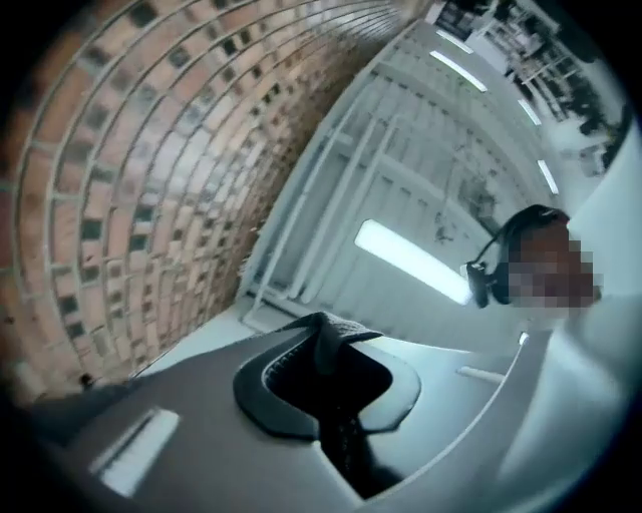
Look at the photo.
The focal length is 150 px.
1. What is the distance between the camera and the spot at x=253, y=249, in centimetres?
Approximately 106.7 centimetres.
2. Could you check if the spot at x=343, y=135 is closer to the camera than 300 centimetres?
Yes.
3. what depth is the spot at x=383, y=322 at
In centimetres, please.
Approximately 151.4 centimetres.
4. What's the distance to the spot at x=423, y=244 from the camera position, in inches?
Approximately 58.3 inches.
